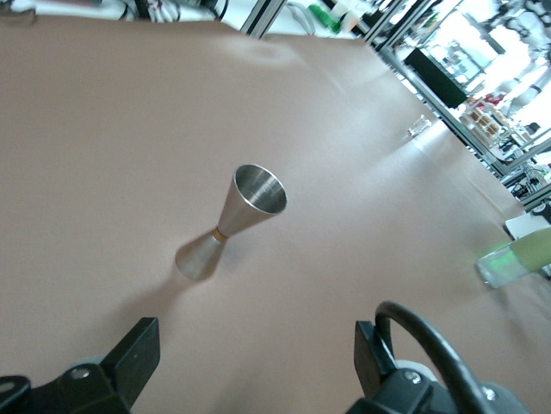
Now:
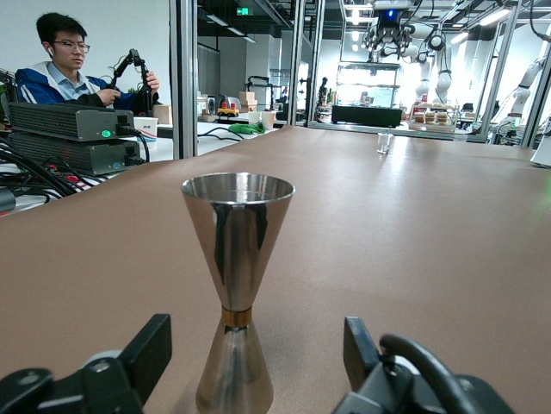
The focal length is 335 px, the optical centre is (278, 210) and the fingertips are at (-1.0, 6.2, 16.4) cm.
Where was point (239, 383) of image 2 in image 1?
[202, 261]
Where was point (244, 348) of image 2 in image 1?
[214, 251]
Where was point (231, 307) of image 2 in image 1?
[220, 231]
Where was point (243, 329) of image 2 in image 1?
[220, 242]
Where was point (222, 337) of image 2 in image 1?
[207, 239]
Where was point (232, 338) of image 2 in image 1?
[212, 243]
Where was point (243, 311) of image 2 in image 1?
[224, 236]
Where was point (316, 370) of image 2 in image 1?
[241, 275]
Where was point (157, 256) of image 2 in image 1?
[190, 137]
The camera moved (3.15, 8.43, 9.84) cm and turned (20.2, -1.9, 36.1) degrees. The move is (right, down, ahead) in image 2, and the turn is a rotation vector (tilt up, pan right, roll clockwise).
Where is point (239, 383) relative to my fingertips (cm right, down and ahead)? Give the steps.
Match in image 1: (202, 261)
Lens distortion: small
Without the rotation = (202, 261) rotated by (-20.2, 1.9, -36.1) degrees = (293, 425)
Parallax in x = 293 - 239 = 54 px
Pixels from centre = 293 - 278 = 15 px
Depth = (focal length * move right - pixels from centre * move ahead) / parallax = (335 * 3.15 - 15 * 9.84) / 54 = (1055.25 - 147.6) / 54 = 907.65 / 54 = 16.8 cm
Right of the camera = (x - centre x) * depth / focal length = (239 - 278) * 16.8 / 335 = -2.0 cm
Down from the camera = (y - centre y) * depth / focal length = (383 - 210) * 16.8 / 335 = 8.7 cm
From the fingertips = (right, down, depth) - fingertips = (-2.0, 8.7, 16.8) - (-1.0, 6.2, 16.4) = (-1.0, 2.5, 0.4) cm
Is that point where the fingertips would close? no
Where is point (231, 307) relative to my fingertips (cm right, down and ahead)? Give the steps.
Match in image 1: (220, 231)
Lens distortion: small
Without the rotation = (220, 231) rotated by (-20.2, 1.9, -36.1) degrees = (290, 380)
Parallax in y = 380 - 307 = 73 px
Pixels from centre = 380 - 210 = 170 px
Depth = (focal length * move down - pixels from centre * move ahead) / parallax = (335 * 8.43 - 170 * 9.84) / 73 = (2824.05 - 1672.8) / 73 = 1151.25 / 73 = 15.8 cm
Right of the camera = (x - centre x) * depth / focal length = (231 - 278) * 15.8 / 335 = -2.2 cm
Down from the camera = (y - centre y) * depth / focal length = (307 - 210) * 15.8 / 335 = 4.6 cm
From the fingertips = (right, down, depth) - fingertips = (-2.2, 4.6, 15.8) - (-1.0, 6.2, 16.4) = (-1.2, -1.6, -0.6) cm
Is that point where the fingertips would close? maybe
